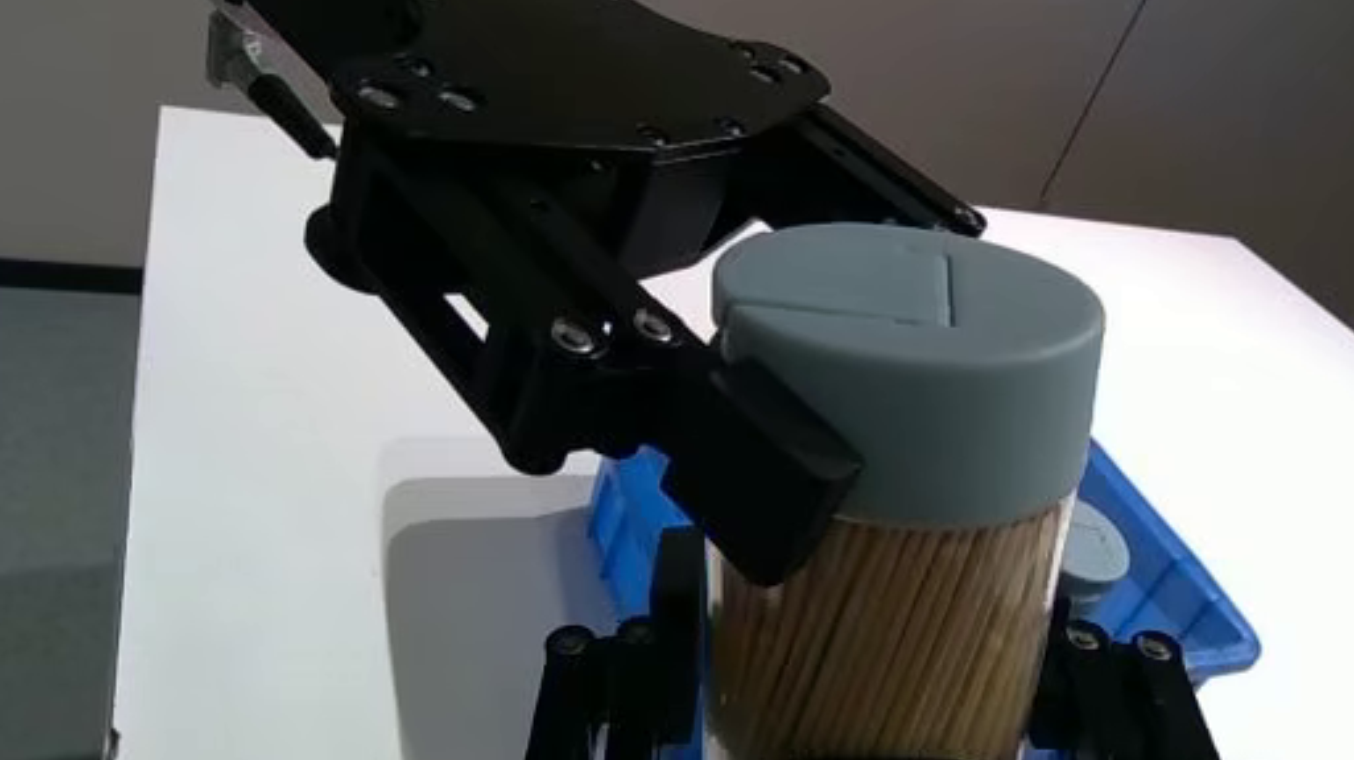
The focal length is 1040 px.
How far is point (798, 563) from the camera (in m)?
0.123
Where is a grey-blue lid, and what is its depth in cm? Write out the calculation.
Location: (943, 349)
Opposite edges: (724, 354), (1091, 400)
Size in pixels = √((1091 − 724)² + (400 − 354)²) = 370 px
Actual size ≈ 4.6 cm
Distance from the camera = focal length × actual size ÷ size in pixels = 1040 × 4.6 ÷ 370 = 12.9 cm
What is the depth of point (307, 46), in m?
0.175
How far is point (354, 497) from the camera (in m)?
0.407
